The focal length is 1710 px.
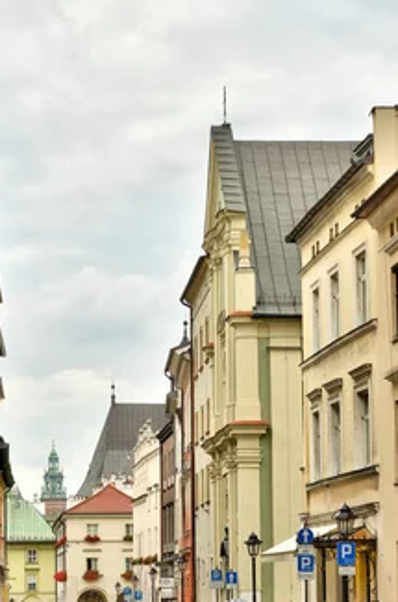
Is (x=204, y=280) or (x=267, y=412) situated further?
(x=204, y=280)

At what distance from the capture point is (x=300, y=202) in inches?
2632

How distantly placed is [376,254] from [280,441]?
79.3ft

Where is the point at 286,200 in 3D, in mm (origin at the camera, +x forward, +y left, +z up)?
(66653, -3378, 3882)

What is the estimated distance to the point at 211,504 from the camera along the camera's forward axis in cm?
7198

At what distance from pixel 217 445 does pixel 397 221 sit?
98.7ft

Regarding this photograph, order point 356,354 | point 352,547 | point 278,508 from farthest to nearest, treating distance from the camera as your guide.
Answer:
point 278,508, point 356,354, point 352,547

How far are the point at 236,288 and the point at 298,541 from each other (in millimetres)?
23968

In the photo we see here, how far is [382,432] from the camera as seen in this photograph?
38.8m

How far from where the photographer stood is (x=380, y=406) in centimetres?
3907

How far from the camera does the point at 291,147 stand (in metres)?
69.5

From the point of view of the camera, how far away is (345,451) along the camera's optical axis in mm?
42672

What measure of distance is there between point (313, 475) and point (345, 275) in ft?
22.4

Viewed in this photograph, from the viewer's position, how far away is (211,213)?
70.2 meters

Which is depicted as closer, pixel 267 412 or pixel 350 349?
pixel 350 349

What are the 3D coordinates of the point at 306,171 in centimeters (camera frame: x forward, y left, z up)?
(6813, -426, 514)

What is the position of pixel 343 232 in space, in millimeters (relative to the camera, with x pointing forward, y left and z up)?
(43277, -3639, 1726)

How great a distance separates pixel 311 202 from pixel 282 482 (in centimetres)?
1110

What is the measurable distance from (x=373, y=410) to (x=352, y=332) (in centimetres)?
232

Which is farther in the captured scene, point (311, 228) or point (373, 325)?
point (311, 228)

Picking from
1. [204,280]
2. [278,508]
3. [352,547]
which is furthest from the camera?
[204,280]

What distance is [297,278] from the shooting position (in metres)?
64.8

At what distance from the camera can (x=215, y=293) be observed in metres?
68.5
